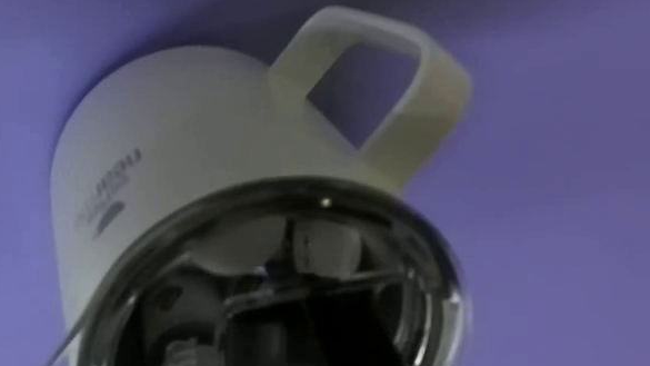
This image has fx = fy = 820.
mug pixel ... (190, 129)
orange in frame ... false
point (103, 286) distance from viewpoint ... 151 millimeters
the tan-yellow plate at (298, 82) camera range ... tan-yellow plate not visible
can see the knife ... false
